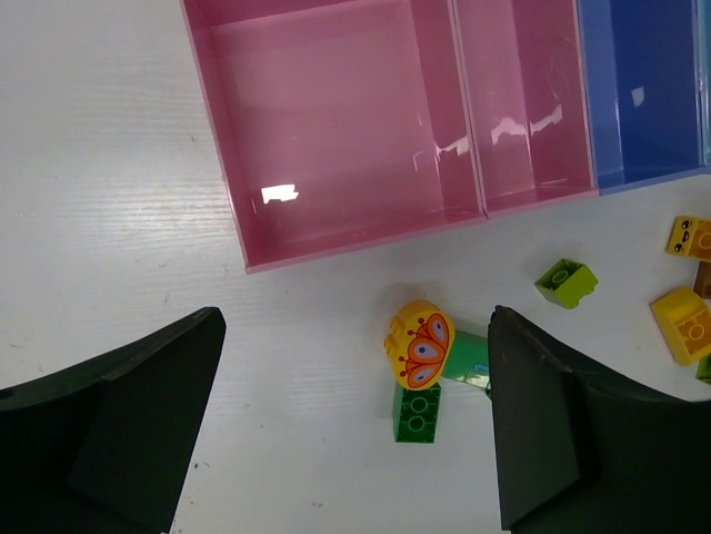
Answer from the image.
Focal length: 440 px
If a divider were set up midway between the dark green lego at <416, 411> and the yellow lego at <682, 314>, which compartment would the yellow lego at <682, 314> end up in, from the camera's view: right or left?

Right

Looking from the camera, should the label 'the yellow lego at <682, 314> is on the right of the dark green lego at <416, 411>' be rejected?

No

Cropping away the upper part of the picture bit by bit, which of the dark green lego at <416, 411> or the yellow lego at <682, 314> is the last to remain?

The dark green lego

